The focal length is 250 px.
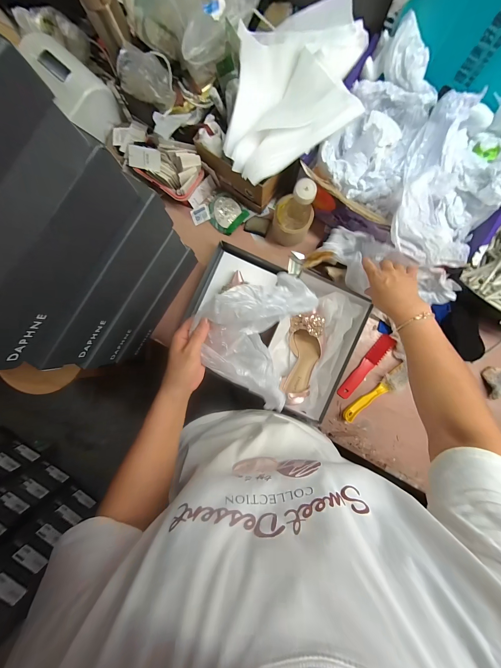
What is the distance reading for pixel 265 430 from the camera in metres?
0.394

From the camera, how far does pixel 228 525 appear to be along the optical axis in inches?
9.03

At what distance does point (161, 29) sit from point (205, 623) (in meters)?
0.899

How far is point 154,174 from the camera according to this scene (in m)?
0.564

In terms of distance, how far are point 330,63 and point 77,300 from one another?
0.623 metres

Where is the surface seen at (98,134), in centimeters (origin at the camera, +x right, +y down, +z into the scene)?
(-35.6, -46.7, 57.8)

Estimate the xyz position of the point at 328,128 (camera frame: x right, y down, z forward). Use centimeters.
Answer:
(14.5, -38.3, 46.0)

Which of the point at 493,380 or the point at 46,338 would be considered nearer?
the point at 46,338

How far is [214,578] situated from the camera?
0.192 metres

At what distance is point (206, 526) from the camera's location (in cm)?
22.8

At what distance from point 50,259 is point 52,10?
0.743 meters

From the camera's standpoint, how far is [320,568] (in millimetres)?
184

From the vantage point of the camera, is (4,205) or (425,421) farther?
(425,421)

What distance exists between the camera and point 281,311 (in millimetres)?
338

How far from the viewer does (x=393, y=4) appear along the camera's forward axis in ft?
1.420

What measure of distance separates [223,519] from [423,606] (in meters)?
0.158

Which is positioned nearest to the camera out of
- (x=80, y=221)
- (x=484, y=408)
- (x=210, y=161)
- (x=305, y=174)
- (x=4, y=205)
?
(x=4, y=205)

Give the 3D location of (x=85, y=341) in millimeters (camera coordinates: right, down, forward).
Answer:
(-270, 12, 403)

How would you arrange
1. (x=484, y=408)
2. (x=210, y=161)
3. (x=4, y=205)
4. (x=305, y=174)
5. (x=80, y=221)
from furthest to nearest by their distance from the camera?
(x=210, y=161)
(x=305, y=174)
(x=484, y=408)
(x=80, y=221)
(x=4, y=205)

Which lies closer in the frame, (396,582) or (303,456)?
(396,582)

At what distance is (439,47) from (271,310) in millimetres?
582

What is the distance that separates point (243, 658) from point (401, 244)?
1.886ft

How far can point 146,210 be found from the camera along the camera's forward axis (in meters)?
0.355
